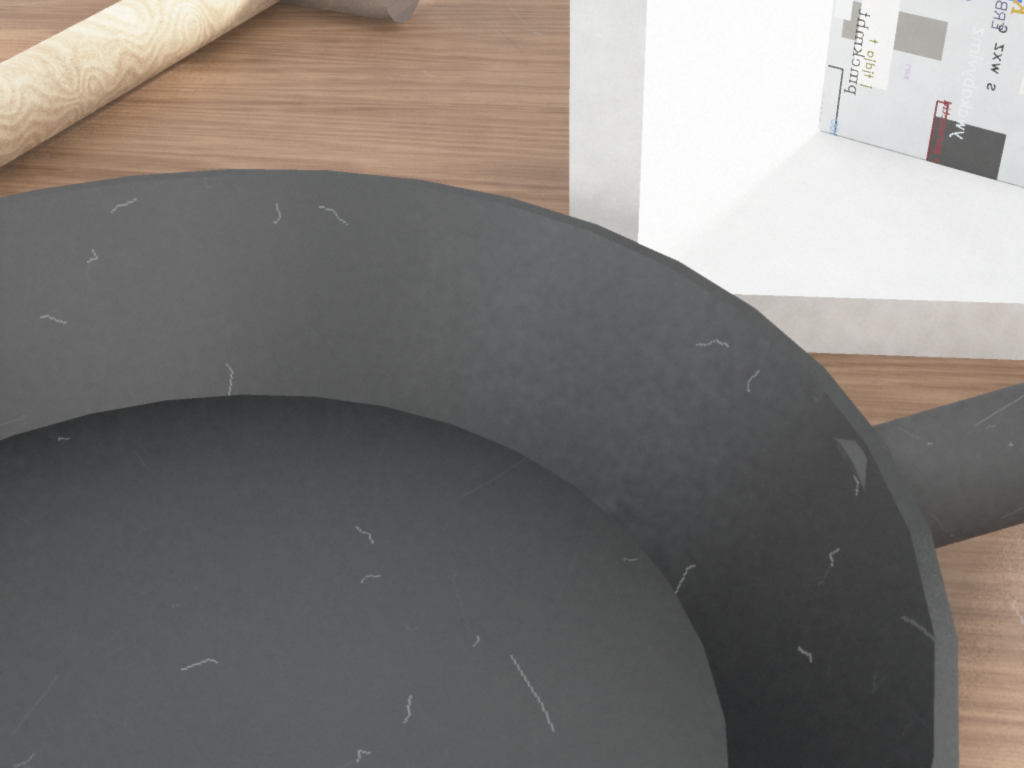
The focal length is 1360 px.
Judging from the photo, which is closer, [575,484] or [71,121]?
[575,484]

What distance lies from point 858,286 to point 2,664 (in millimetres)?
194

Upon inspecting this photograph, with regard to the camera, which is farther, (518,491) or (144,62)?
(144,62)

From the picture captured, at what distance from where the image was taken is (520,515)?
0.263 meters

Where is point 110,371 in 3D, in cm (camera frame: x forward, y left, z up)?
(29.3, 8.7, 0.3)

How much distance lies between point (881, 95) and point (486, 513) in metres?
0.167

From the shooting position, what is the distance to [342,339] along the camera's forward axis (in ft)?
0.962

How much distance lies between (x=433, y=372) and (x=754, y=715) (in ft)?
0.350

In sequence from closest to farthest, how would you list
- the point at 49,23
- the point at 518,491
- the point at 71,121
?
the point at 518,491 → the point at 71,121 → the point at 49,23

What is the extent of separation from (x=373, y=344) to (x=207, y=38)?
0.207 metres

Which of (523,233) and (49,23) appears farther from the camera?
(49,23)

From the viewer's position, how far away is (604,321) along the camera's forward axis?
0.267 m

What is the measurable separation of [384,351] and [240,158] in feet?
0.433

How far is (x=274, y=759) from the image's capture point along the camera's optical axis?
0.218 m

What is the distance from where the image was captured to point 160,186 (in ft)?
0.955

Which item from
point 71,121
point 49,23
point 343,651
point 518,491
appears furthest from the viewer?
point 49,23

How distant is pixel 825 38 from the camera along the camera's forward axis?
16.56 inches

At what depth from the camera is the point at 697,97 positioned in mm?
388

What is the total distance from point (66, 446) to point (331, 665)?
0.087 m

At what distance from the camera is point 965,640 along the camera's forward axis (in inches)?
9.46

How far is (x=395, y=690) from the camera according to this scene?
0.229 meters

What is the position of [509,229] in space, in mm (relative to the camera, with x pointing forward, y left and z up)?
(279, 1, 32)

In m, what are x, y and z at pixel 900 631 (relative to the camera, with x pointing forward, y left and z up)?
(0.189, -0.054, -0.034)
